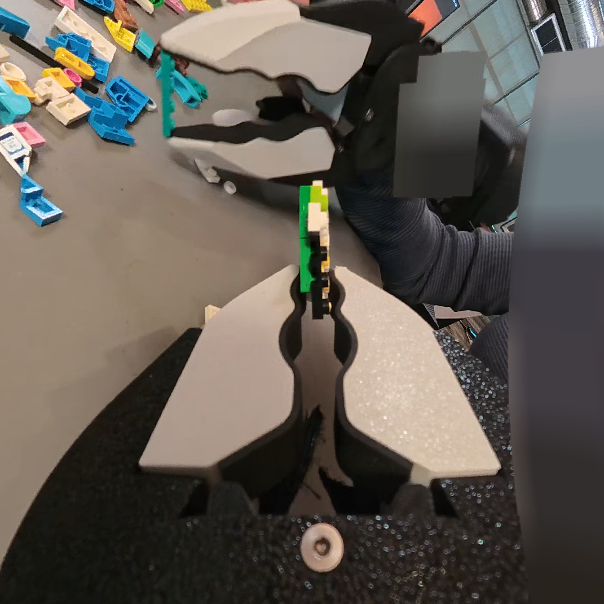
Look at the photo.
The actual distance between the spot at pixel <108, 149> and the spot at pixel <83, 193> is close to 1.3 in.
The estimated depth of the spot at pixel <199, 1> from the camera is 12.6 in.
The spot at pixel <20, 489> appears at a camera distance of 3.5 in.
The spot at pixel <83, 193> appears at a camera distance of 5.5 in.
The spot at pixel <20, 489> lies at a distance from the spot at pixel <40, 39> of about 7.0 in.
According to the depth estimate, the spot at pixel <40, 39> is 6.2 in from the camera.
